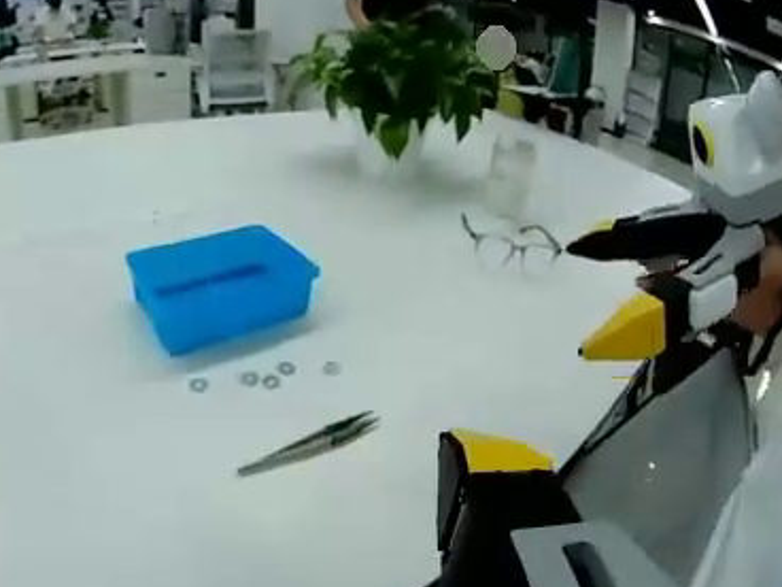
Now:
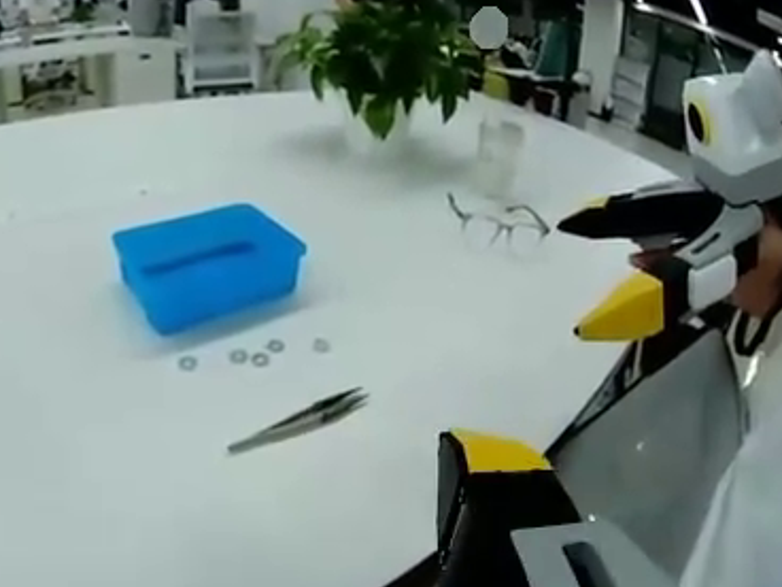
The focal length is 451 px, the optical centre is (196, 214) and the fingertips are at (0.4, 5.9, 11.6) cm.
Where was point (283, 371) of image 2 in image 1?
[294, 393]
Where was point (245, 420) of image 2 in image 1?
[255, 442]
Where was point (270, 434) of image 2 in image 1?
[280, 457]
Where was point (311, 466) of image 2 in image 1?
[320, 489]
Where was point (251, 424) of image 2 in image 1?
[262, 447]
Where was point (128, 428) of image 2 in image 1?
[138, 446]
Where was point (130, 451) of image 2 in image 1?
[139, 469]
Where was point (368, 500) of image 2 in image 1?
[376, 522]
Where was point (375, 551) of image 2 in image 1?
[381, 570]
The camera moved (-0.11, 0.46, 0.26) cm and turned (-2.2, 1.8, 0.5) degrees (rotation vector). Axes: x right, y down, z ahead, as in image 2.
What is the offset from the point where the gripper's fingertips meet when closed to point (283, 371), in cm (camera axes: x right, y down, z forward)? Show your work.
Same point in image 1: (294, 393)
Lens distortion: small
Corrected for the turn = (294, 393) rotated by (2.2, -1.8, -0.5) degrees = (279, 371)
Disparity in x = 279 - 283 = -4 px, too small to triangulate
Estimated depth ≈ 36.0 cm
Right of the camera ≈ 7.3 cm
Down from the camera ≈ 13.3 cm
Offset = (right, down, depth) - fingertips = (7.3, 13.3, 36.0) - (0.4, 5.9, 11.6) = (6.9, 7.4, 24.4) cm
Between the fingers? no
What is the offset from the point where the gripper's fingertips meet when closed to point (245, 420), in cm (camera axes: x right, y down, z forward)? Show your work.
Same point in image 1: (255, 442)
Lens distortion: too large to triangulate
Estimated depth ≈ 31.5 cm
Right of the camera ≈ 3.7 cm
Down from the camera ≈ 15.6 cm
Offset = (right, down, depth) - fingertips = (3.7, 15.6, 31.5) - (0.4, 5.9, 11.6) = (3.3, 9.7, 19.9) cm
Between the fingers? no
